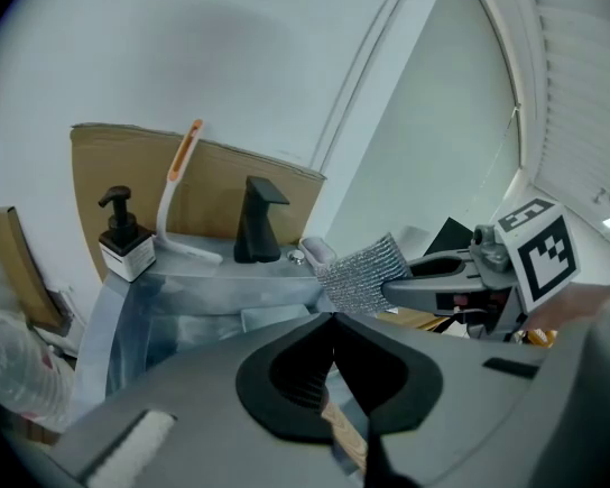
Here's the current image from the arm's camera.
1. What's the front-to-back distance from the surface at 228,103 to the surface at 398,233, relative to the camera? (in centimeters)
73.3 cm.
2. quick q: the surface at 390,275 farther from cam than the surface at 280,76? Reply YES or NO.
NO.
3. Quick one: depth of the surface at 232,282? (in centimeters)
32.1 cm.
